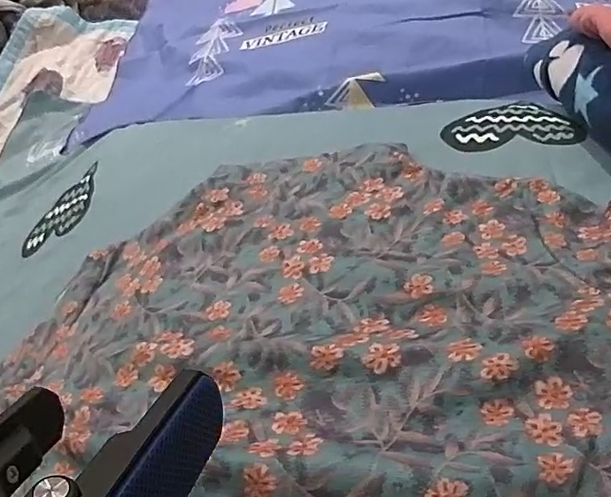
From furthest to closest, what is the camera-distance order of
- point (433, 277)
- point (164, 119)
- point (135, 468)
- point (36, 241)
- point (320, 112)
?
point (164, 119), point (36, 241), point (320, 112), point (433, 277), point (135, 468)

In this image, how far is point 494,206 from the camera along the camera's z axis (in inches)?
15.81

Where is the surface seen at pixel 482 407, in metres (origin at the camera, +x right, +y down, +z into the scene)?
(0.087, 0.083, 0.261)

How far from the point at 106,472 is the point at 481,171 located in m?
0.421

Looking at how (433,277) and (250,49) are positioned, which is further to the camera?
(250,49)

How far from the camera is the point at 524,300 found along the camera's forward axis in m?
0.316

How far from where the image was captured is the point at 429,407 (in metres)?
0.265

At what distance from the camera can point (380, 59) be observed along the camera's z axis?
2.622 feet

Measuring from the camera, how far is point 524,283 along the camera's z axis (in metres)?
0.324

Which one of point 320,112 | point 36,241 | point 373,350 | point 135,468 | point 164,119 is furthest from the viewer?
point 164,119

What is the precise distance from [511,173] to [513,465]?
282 mm

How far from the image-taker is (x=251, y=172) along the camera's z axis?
1.665 ft

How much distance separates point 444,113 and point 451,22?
1.129 feet

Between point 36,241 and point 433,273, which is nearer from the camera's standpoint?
point 433,273

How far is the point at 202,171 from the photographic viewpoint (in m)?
0.587

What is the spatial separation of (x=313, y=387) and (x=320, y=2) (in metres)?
0.854

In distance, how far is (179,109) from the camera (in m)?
0.849

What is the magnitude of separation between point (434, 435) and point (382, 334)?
77 millimetres

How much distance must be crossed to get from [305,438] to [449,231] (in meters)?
0.198

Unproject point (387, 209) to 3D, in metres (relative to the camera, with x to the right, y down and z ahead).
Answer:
(0.064, -0.031, 0.426)

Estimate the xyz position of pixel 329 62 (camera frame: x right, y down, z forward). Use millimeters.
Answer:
(31, -293, 833)

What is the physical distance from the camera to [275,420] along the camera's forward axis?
282 mm

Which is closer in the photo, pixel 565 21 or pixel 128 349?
pixel 128 349
